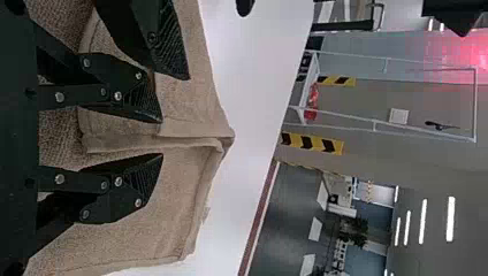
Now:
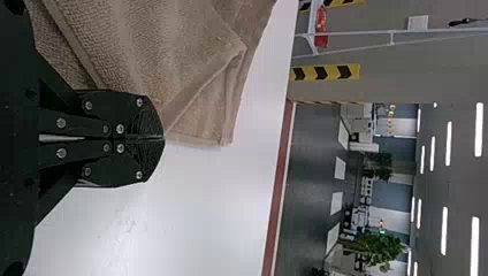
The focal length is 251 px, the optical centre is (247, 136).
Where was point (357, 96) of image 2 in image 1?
[339, 169]
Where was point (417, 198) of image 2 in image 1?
[389, 271]
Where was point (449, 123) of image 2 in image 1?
[424, 201]
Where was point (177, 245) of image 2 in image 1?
out of view
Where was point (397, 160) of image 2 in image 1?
[373, 227]
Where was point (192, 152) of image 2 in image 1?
out of view
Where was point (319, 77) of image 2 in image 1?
[304, 146]
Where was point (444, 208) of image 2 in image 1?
out of view
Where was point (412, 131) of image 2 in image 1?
[390, 200]
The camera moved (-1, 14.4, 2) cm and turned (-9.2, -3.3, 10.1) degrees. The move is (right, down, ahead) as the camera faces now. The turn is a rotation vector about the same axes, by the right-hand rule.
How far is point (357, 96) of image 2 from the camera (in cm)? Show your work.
Same point in image 1: (339, 169)
Lens distortion: small
Without the rotation = (339, 169) rotated by (9.2, 3.3, -10.1) degrees = (356, 111)
Parallax in y = 111 − 96 = 15 px
Pixels from centre = 111 − 136 = -25 px
Depth = (focal length × move down − pixels from centre × move ahead) ÷ parallax = (251 × 14.4 − (-25) × 2) ÷ 15 = (3614.4 − (-50)) ÷ 15 = 3664.4 ÷ 15 = 244.3 cm
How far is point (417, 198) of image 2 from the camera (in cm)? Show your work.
Same point in image 1: (389, 271)
Lens distortion: small
Without the rotation = (389, 271) rotated by (9.2, 3.3, -10.1) degrees = (417, 200)
Parallax in y = 200 − 198 = 2 px, too small to triangulate
Depth by eye ≈ 1121.7 cm
